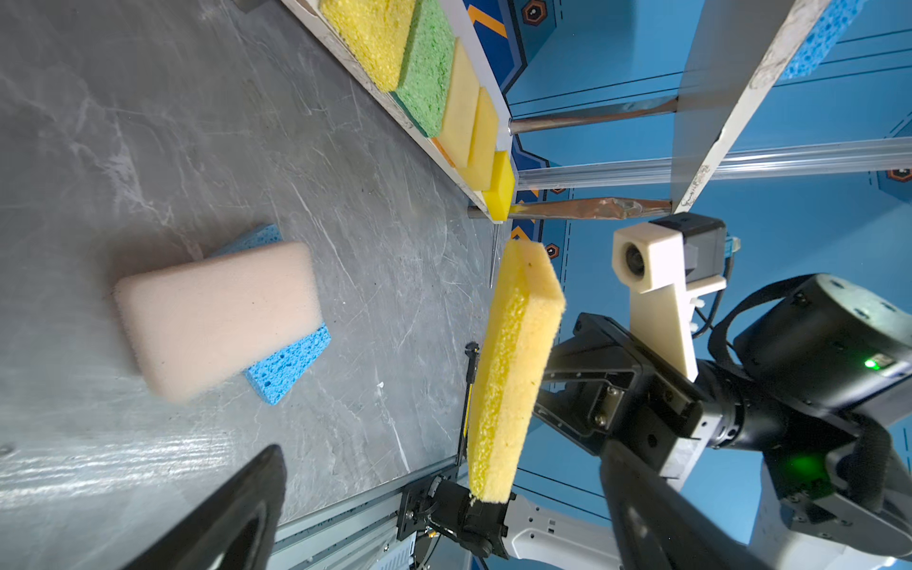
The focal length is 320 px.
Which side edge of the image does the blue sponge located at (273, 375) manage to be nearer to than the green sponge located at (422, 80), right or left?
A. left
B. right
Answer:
A
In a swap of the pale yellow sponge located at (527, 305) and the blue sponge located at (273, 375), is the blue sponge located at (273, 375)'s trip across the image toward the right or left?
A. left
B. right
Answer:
B
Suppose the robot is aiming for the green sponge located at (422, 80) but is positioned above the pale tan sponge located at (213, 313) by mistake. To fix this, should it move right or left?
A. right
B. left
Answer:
A
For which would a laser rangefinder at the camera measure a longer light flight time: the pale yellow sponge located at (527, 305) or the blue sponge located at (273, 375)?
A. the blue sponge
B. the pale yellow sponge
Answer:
A
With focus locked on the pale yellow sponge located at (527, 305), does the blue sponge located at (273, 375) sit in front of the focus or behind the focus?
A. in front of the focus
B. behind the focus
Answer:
B
